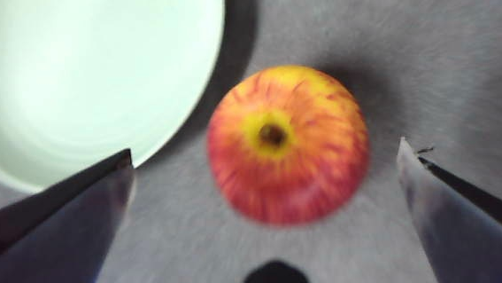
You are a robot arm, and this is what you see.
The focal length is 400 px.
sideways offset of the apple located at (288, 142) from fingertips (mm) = 8 right
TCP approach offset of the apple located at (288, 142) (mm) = 29
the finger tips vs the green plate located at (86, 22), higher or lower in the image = lower
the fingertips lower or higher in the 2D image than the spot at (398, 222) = higher
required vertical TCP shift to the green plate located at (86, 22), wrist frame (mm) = 12 up
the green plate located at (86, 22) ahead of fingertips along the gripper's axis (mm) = 152
